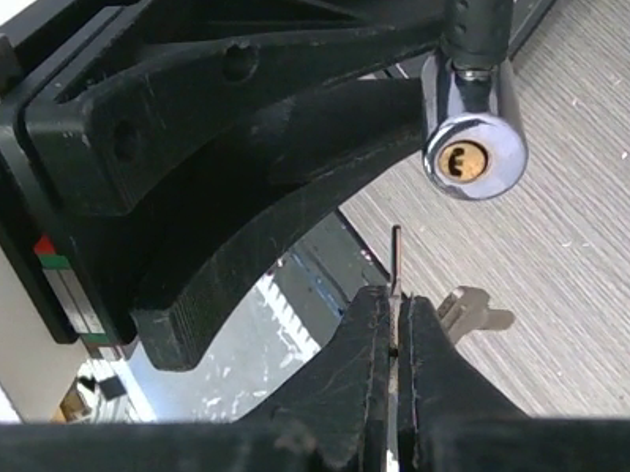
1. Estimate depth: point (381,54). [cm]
about 16.8 cm
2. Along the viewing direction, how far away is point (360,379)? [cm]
about 9.3 cm
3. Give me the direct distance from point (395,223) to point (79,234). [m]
about 0.300 m
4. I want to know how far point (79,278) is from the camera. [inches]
about 5.7 in
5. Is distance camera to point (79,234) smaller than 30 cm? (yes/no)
yes
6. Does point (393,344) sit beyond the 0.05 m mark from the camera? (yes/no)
yes
